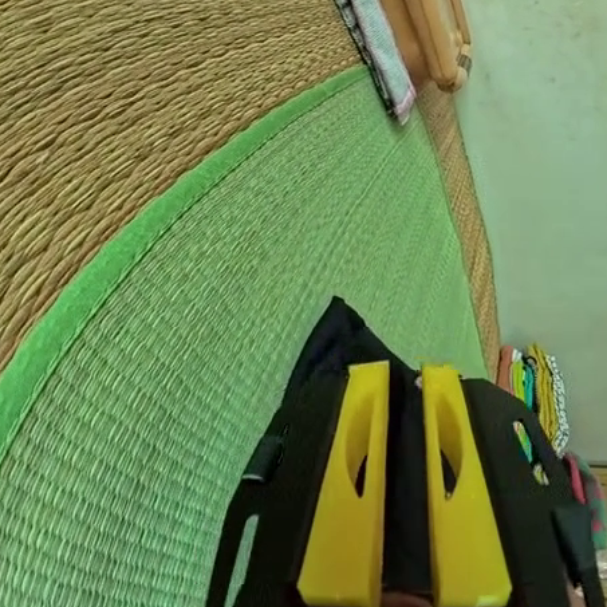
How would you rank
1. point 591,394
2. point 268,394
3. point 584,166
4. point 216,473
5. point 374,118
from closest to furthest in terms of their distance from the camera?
1. point 216,473
2. point 268,394
3. point 374,118
4. point 584,166
5. point 591,394

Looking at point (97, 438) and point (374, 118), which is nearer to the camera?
point (97, 438)

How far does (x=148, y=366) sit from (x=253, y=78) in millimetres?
203

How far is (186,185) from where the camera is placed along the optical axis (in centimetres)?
19.6

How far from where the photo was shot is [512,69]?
69.4 centimetres

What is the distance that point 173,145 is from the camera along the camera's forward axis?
0.193 metres

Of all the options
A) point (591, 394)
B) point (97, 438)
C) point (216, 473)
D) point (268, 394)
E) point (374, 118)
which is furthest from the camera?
point (591, 394)

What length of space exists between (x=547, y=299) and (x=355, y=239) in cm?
102.9

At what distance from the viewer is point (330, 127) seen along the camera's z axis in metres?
0.330

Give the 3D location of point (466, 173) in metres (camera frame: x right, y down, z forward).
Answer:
(0.383, -0.338, 0.862)

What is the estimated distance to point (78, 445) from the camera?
0.428ft

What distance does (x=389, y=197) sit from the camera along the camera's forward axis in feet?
1.431

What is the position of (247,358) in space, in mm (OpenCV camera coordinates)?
(-33, 31, 222)

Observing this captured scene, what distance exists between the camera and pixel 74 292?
0.142 meters

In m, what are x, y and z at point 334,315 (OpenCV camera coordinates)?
(0.023, 0.009, 0.290)

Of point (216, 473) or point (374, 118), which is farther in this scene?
point (374, 118)

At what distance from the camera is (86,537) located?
11.9 centimetres

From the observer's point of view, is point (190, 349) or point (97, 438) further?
point (190, 349)

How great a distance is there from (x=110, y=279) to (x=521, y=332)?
137.6 centimetres

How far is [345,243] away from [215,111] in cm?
16.4

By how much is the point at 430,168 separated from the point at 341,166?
32.5cm

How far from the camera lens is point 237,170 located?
230 mm

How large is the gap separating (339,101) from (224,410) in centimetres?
30.1
